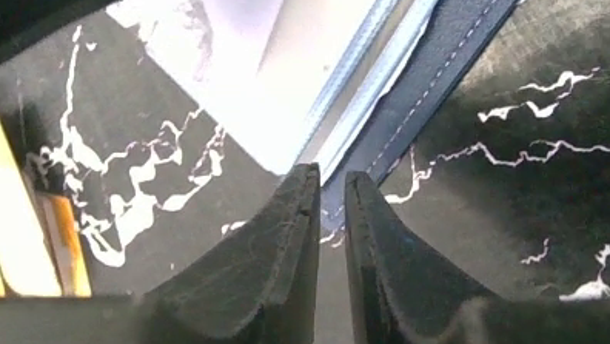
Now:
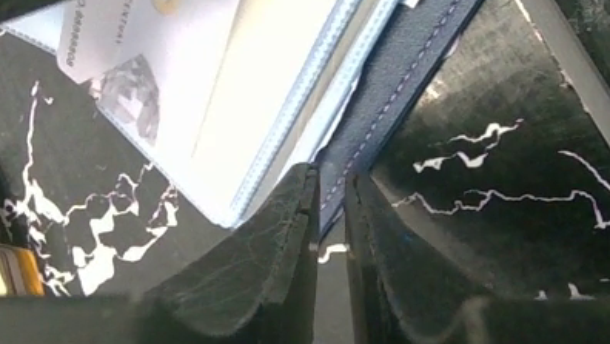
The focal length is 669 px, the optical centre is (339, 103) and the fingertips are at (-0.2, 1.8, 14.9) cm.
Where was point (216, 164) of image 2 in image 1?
[271, 108]
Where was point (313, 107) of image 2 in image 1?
[377, 52]
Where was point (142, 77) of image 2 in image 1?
[196, 20]
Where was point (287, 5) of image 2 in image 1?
out of view
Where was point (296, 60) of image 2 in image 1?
[363, 3]
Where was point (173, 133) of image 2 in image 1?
[224, 79]
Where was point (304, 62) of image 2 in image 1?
[371, 5]
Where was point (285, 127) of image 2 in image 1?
[347, 71]
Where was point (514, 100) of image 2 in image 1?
[591, 48]
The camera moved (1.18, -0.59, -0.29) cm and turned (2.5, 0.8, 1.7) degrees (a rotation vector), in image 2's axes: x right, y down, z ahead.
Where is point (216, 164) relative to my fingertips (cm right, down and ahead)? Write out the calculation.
In image 1: (271, 108)
Lens distortion: small
With the camera's turn undone = (271, 108) rotated by (-2.5, -0.8, -1.7) degrees = (262, 139)
Disparity in x = 262 − 216 = 46 px
Pixels from centre = 262 − 339 = -77 px
Depth = (focal length × move right − pixels from centre × move ahead) / disparity = (669 × 1.18 − (-77) × (-0.29)) / 46 = (789.42 − 22.33) / 46 = 767.09 / 46 = 16.7 cm
Right of the camera = (x − centre x) × depth / focal length = (216 − 339) × 16.7 / 669 = -3.1 cm
Down from the camera = (y − centre y) × depth / focal length = (164 − 103) × 16.7 / 669 = 1.5 cm
Offset = (right, down, depth) − fingertips = (-3.1, 1.5, 16.7) − (-0.2, 1.8, 14.9) = (-2.9, -0.3, 1.8) cm
Between the fingers? maybe
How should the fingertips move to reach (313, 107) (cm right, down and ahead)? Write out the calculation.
In image 1: (377, 52)
Lens distortion: small
With the camera's turn undone = (377, 52) rotated by (-2.5, -0.8, -1.7) degrees = (366, 80)
Disparity in x = 366 − 313 = 53 px
Pixels from centre = 366 − 339 = 27 px
Depth = (focal length × move right − pixels from centre × move ahead) / disparity = (669 × 1.18 − 27 × (-0.29)) / 53 = (789.42 − (-7.83)) / 53 = 797.25 / 53 = 15.0 cm
Right of the camera = (x − centre x) × depth / focal length = (313 − 339) × 15.0 / 669 = -0.6 cm
Down from the camera = (y − centre y) × depth / focal length = (107 − 103) × 15.0 / 669 = 0.1 cm
Offset = (right, down, depth) − fingertips = (-0.6, 0.1, 15.0) − (-0.2, 1.8, 14.9) = (-0.4, -1.7, 0.1) cm
Between the fingers? maybe
